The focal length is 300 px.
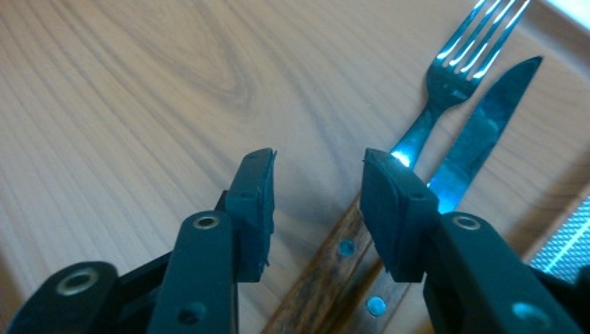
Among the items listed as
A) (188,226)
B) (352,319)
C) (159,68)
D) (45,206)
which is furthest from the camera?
(159,68)

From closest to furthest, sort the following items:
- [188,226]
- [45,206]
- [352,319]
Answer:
[188,226], [352,319], [45,206]

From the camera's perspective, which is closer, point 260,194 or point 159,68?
point 260,194

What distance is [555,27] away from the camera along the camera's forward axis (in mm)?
146

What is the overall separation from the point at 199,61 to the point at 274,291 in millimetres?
110

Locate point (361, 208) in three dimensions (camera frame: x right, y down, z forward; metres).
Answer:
(0.025, 0.015, 0.113)

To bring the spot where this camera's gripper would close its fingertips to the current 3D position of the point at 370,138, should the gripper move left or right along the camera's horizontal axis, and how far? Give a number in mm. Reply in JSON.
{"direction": "right", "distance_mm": 25}

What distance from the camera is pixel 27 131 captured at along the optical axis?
0.432 feet

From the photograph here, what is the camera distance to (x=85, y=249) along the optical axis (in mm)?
116

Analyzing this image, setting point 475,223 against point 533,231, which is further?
point 533,231

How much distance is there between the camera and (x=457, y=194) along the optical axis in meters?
0.120

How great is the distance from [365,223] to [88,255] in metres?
0.106

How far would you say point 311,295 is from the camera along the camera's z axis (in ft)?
0.337

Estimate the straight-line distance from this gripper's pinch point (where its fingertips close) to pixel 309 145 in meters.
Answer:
0.025

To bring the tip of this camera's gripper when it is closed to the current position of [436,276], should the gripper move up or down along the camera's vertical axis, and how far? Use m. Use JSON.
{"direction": "down", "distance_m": 0.018}

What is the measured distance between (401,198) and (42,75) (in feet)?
0.550

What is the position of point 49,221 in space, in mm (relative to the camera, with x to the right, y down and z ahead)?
(-97, 22, 119)

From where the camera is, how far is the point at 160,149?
0.427 feet

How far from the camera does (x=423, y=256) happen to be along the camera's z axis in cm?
7.4

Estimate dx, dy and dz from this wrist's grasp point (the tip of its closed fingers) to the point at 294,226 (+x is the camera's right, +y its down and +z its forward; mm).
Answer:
(-9, 17, 8)

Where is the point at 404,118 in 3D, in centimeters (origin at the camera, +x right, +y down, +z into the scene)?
(5.0, -2.2, 13.7)

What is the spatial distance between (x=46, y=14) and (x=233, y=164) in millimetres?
129

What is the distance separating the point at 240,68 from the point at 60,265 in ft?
0.359

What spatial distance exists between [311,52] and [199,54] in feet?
0.178

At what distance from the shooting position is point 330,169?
129 mm

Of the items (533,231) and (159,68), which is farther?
(159,68)

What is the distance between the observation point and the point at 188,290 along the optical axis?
51mm
